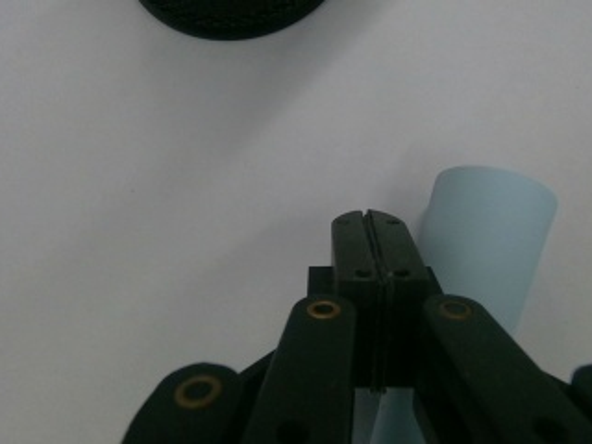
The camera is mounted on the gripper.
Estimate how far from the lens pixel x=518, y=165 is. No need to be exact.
~5 in.
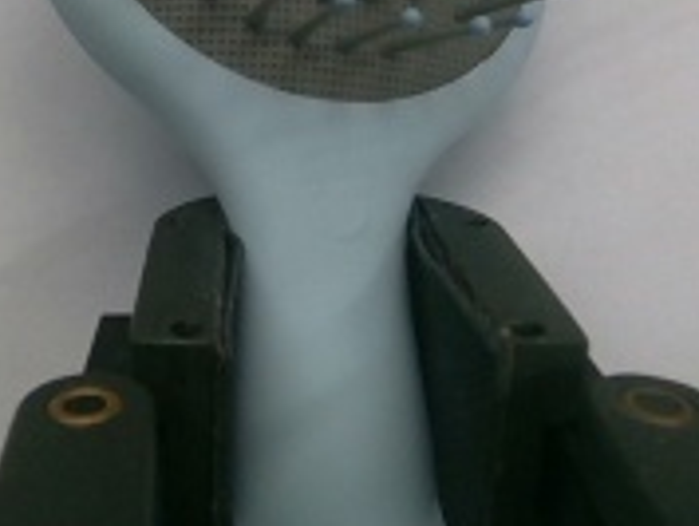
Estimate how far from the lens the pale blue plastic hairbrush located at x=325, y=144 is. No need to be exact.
~4 in.
